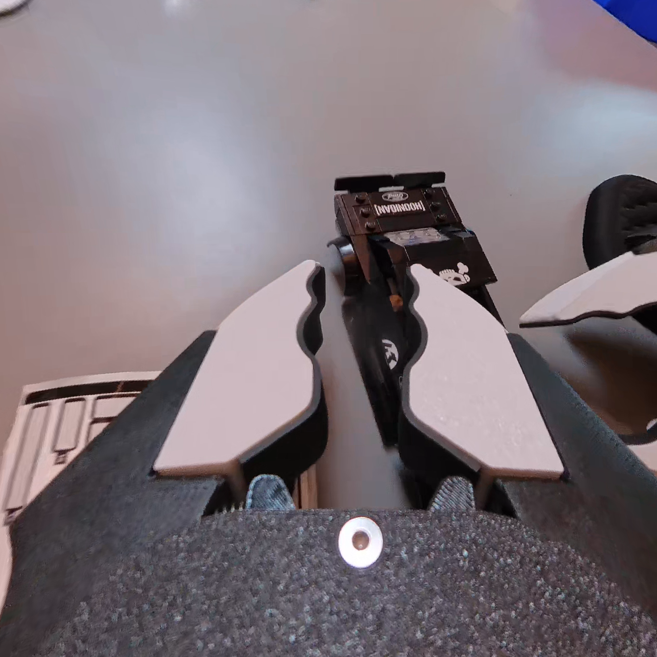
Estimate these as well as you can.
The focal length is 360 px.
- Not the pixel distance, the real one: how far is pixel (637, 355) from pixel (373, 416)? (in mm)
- ~177 millimeters
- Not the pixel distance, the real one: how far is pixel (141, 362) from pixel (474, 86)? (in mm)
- ~310 millimeters
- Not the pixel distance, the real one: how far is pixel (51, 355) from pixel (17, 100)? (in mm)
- ~133 millimeters
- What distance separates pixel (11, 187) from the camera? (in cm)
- ~16.8 centimeters
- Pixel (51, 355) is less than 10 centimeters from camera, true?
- no
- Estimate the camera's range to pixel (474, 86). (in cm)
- ~26.7 centimeters
